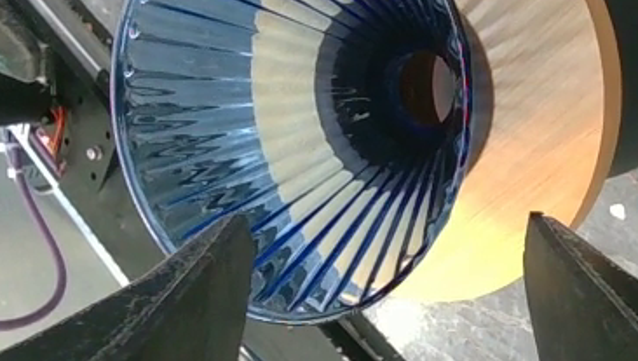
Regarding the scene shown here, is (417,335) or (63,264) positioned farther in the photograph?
(63,264)

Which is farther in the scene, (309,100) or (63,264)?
(63,264)

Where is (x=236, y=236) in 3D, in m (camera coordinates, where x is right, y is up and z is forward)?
(-0.014, -0.010, 0.137)

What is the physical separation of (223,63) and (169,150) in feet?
0.085

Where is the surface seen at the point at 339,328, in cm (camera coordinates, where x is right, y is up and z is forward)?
(1.3, -8.8, 45.6)

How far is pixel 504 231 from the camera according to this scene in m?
0.194

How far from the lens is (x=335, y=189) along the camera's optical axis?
207mm

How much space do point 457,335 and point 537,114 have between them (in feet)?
0.761

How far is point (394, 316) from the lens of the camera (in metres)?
0.416

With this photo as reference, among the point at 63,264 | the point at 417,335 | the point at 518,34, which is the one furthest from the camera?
the point at 63,264

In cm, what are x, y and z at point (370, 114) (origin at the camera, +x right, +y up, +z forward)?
(1.5, 1.9, 21.5)

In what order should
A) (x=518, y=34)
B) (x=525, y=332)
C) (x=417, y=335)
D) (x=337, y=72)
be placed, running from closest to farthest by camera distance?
(x=518, y=34)
(x=337, y=72)
(x=525, y=332)
(x=417, y=335)

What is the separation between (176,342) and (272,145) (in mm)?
111

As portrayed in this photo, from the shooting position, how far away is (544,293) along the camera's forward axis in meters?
0.126

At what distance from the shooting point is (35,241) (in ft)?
2.195

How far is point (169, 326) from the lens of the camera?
0.097 metres

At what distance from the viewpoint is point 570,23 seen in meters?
0.170

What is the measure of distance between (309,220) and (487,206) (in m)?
0.047

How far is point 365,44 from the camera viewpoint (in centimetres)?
20.3

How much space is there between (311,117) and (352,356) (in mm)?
267

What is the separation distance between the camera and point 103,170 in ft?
1.876

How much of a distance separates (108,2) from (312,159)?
1.241 feet

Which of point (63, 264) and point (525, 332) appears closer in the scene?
point (525, 332)
